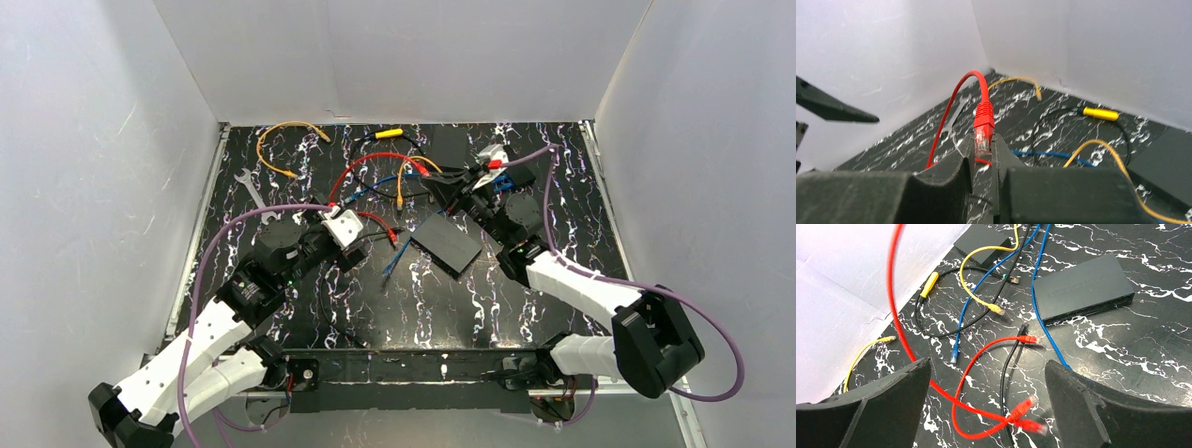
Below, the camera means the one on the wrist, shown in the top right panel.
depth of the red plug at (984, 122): 140 mm
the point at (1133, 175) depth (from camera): 372 mm
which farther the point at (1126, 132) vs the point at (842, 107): the point at (1126, 132)
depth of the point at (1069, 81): 648 mm
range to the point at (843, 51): 580 mm
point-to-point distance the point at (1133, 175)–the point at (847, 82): 772 mm
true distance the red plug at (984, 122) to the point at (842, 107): 194 mm
